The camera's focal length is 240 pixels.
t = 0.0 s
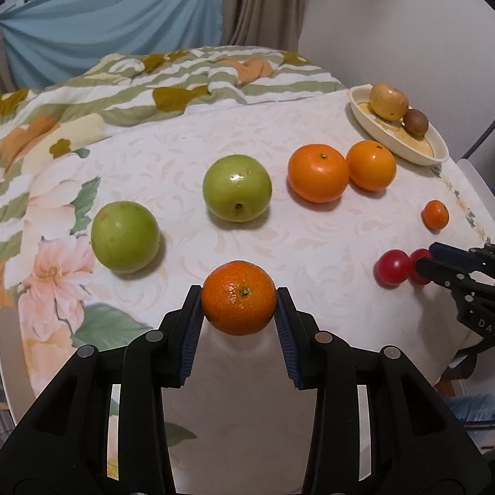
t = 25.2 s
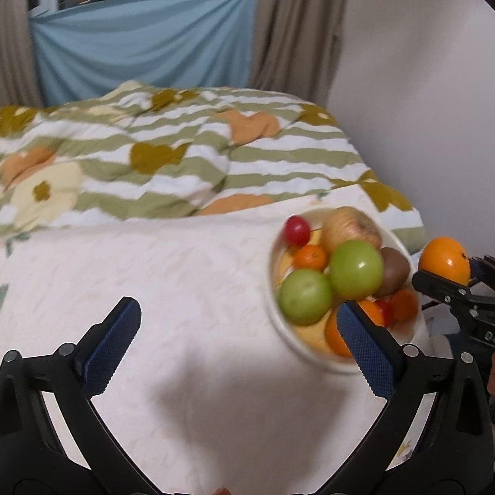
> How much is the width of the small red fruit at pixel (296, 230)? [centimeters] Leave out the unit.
2.9
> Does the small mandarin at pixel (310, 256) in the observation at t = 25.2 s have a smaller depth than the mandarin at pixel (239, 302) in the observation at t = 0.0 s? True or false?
false
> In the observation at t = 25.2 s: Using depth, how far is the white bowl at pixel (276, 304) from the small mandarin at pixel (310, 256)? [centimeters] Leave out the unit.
6.4
